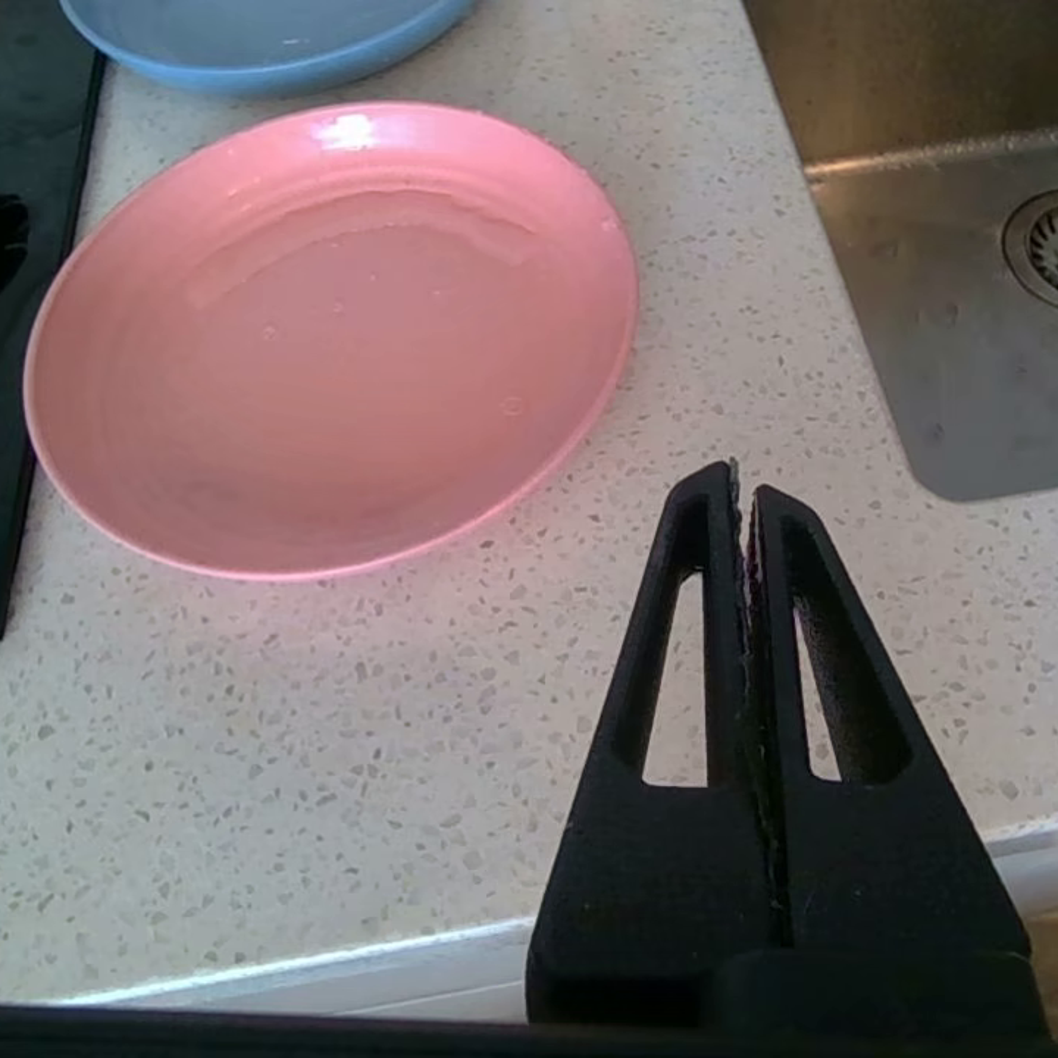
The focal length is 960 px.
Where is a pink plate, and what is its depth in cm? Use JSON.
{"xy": [335, 328], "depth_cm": 34.8}
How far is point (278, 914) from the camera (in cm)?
25.6
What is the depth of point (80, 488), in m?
0.29
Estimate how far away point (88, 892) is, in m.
0.26
